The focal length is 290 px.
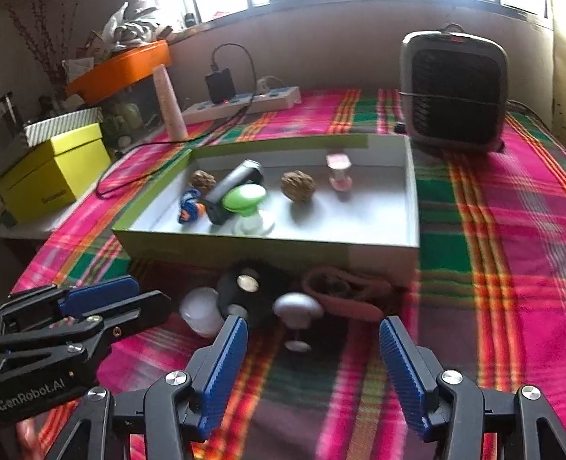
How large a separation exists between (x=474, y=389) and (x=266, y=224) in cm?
19.1

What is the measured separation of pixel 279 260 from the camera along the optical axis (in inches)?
6.94

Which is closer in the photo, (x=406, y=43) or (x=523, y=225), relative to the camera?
(x=523, y=225)

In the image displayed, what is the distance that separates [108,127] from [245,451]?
0.73m

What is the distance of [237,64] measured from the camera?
59.7cm

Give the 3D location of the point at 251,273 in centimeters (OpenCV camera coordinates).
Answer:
(-1.9, 2.5, 16.8)

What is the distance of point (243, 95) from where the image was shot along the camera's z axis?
53.5 cm

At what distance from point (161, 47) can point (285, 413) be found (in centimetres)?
74.8

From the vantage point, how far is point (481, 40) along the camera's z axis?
186 millimetres

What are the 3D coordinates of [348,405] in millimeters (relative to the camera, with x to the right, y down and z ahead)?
(31, 86, 118)

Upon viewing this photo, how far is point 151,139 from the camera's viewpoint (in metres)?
0.57

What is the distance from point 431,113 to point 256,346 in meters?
0.28

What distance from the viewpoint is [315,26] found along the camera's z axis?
0.50m

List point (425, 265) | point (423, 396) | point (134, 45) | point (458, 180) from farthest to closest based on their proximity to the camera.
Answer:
point (134, 45) > point (458, 180) > point (425, 265) > point (423, 396)

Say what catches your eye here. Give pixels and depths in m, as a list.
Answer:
- pink strap (349,293): 0.155 m
- cap (202,312): 0.161 m
- box (266,249): 0.175 m
- white knob (298,307): 0.145 m
- disc (247,293): 0.157 m
- heater (454,87): 0.223 m

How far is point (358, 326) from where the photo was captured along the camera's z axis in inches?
5.95

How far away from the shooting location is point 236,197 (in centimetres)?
21.6

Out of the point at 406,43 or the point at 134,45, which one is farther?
the point at 134,45
